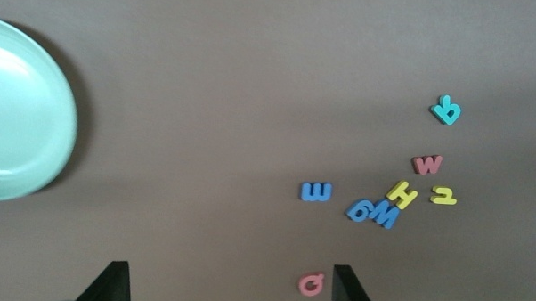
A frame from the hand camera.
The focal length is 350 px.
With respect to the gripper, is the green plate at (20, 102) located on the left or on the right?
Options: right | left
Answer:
left
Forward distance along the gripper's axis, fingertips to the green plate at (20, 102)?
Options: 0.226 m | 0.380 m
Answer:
0.226 m
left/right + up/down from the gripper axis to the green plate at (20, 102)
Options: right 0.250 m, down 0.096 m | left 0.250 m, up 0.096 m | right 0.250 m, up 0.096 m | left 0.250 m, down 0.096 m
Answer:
left 0.250 m, up 0.096 m
